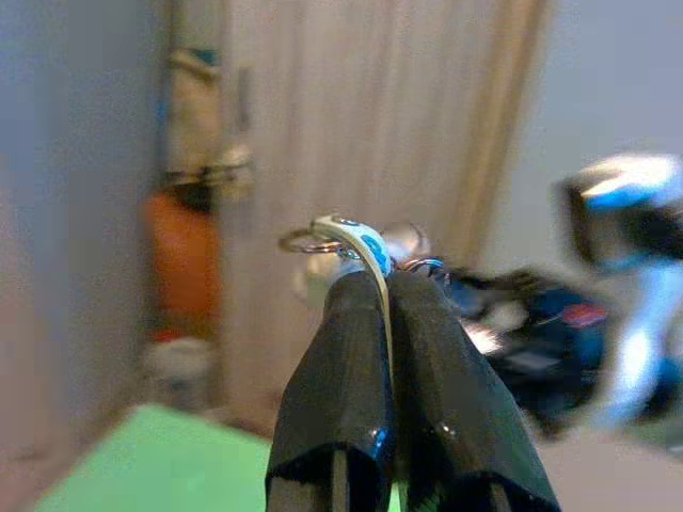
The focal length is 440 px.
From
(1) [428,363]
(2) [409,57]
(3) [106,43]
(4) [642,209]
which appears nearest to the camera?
(1) [428,363]

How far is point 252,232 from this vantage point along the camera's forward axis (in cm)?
88.3

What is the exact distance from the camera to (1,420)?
80.7 cm

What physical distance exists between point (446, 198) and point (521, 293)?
619 millimetres

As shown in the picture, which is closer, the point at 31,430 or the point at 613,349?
the point at 613,349

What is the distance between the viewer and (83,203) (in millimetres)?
884

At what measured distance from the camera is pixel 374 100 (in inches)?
29.61

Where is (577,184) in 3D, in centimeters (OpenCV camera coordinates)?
(9.5, -3.0, 17.6)

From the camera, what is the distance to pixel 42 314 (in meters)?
0.845

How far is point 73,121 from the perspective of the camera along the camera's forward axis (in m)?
0.830

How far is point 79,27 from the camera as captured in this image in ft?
2.638

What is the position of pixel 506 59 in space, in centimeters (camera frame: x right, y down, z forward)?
(23.2, -28.7, 62.1)

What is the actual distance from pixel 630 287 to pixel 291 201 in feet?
2.357

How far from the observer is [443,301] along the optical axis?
79 millimetres

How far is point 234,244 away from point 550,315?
789 millimetres

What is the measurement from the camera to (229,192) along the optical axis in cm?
83.1

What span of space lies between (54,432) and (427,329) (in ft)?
3.710

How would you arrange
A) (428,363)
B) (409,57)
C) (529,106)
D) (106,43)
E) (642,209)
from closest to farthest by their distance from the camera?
(428,363) < (642,209) < (529,106) < (409,57) < (106,43)

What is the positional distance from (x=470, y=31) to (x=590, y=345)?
64.8 cm

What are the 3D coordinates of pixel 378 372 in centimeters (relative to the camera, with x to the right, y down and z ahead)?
(0.5, 1.7, 6.4)

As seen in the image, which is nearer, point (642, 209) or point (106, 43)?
point (642, 209)

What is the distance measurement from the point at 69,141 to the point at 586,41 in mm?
883
